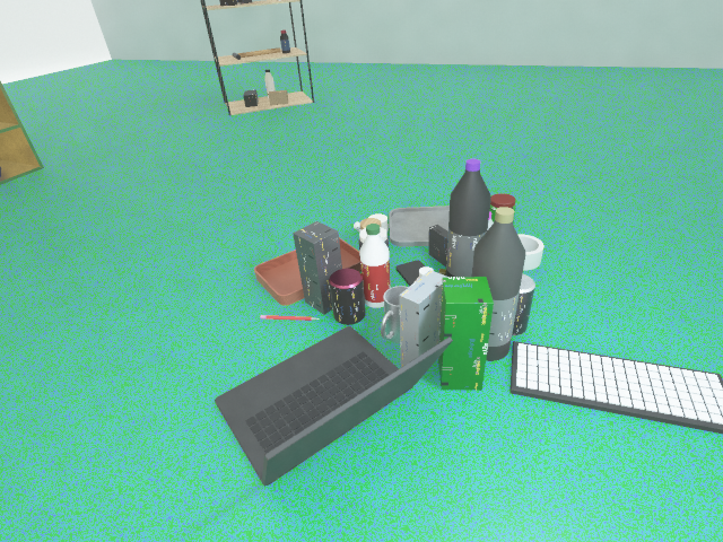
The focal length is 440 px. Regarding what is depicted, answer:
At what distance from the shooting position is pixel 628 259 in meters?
1.130

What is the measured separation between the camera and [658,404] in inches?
29.49

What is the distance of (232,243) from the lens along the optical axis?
1333 mm

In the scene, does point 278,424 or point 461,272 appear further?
point 461,272

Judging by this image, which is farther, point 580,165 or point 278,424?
point 580,165

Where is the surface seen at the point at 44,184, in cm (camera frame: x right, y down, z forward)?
(-132.7, -36.2, 184.4)

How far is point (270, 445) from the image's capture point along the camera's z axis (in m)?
0.740

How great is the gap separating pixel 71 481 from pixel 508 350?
81.4 centimetres

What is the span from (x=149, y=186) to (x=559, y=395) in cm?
163.1

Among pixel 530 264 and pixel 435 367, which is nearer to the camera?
pixel 435 367

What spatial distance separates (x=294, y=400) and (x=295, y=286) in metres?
0.372

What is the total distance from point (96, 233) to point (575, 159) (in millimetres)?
1732

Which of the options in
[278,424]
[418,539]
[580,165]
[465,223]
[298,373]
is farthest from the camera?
[580,165]

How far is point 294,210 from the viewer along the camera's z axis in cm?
148.7

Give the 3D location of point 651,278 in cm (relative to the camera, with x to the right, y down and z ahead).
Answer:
(69.7, 1.8, 105.9)

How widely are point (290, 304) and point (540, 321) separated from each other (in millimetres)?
574

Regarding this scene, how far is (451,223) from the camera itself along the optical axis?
39.00 inches

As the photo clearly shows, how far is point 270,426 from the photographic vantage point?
2.528 ft

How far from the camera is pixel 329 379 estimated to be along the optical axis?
84.9 centimetres

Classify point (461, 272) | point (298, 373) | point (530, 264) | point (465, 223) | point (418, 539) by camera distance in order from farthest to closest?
point (530, 264)
point (461, 272)
point (465, 223)
point (298, 373)
point (418, 539)

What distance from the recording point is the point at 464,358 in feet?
2.540

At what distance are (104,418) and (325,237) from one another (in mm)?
545

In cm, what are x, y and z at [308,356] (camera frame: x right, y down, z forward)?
(-10.8, 17.5, 90.5)
